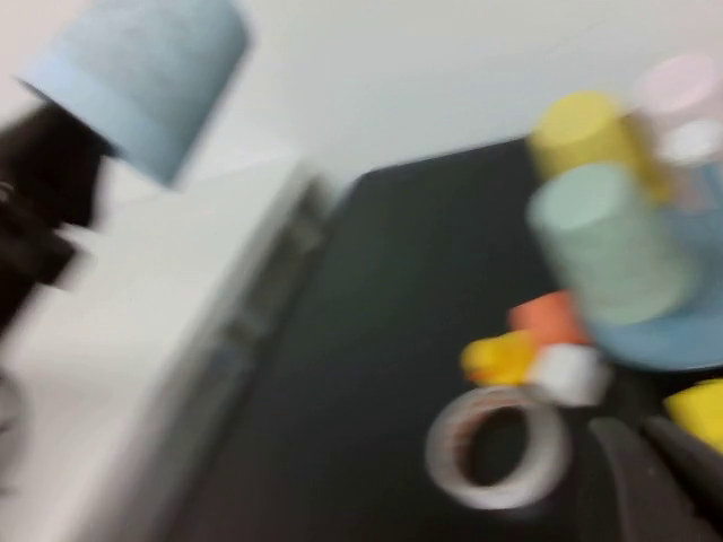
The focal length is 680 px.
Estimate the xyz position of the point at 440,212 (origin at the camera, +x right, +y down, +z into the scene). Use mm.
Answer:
(92, -70, 717)

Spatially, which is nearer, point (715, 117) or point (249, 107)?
point (715, 117)

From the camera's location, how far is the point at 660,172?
1.477 ft

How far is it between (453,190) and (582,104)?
10.95 inches

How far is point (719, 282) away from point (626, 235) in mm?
119

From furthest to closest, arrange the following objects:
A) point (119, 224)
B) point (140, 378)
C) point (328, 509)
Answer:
1. point (119, 224)
2. point (140, 378)
3. point (328, 509)

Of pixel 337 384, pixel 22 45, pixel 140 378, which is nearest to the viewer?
pixel 337 384

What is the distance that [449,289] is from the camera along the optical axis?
0.63 metres

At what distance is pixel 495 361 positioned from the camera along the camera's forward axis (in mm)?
498

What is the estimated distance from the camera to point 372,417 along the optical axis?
585 mm

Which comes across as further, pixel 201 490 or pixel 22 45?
pixel 22 45

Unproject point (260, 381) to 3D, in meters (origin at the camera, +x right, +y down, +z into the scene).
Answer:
(-0.098, 0.109, 0.727)

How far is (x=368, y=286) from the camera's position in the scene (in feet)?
2.33

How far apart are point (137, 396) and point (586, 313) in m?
0.51

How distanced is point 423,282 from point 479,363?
16.9cm

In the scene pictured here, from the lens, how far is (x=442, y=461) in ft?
1.63

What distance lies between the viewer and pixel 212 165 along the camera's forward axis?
106.5 cm

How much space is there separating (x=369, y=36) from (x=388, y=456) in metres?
0.43

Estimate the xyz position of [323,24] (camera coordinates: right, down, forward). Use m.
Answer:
(-0.031, -0.270, 0.724)

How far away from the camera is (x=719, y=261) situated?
46.9cm

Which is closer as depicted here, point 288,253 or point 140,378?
point 140,378

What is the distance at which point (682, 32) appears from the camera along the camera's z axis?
1.830 feet

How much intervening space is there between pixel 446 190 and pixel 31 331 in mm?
814
